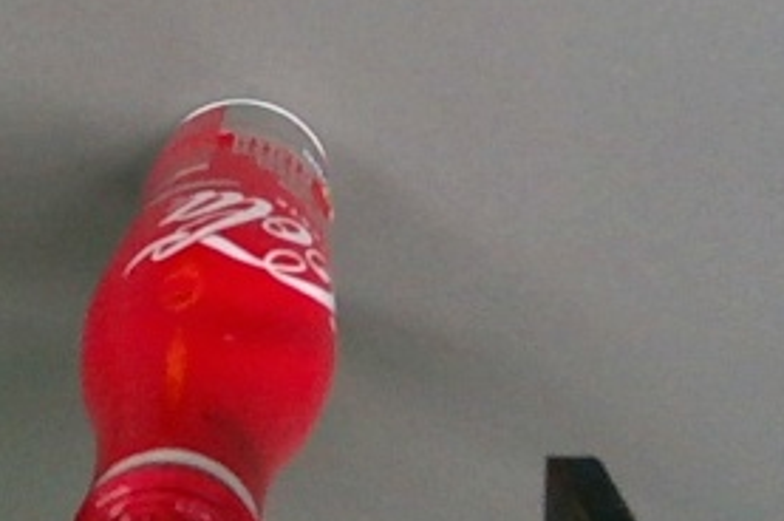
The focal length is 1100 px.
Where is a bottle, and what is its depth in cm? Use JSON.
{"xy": [213, 307], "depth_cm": 18.6}
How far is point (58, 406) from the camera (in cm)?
34.1
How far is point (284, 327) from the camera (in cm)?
18.9
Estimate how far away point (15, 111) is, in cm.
31.8
